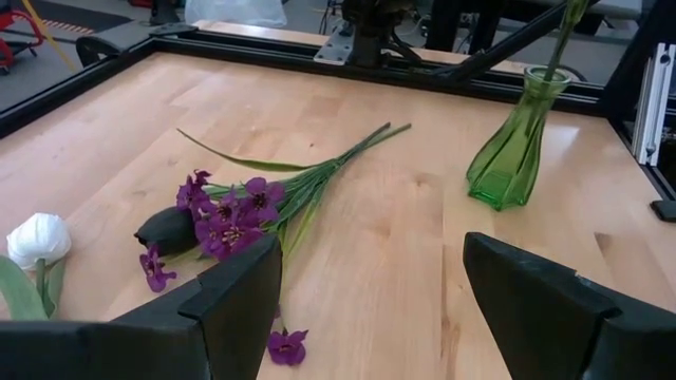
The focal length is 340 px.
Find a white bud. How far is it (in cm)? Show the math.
Position in the image: (38, 241)
Endpoints: (26, 221), (50, 263)
Size in pixels = sqrt((50 - 26)^2 + (263 - 221)^2) = 48 px
True size: about 3.7 cm
Distance from the camera = focal length * true size / size in pixels = 340 * 3.7 / 48 = 26.2 cm
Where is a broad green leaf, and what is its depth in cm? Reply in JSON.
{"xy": [17, 288], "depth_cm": 22.2}
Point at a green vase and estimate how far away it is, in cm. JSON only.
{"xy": [505, 163], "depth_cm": 30.5}
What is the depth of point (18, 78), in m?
2.216
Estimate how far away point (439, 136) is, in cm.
43.1
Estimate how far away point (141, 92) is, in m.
0.475
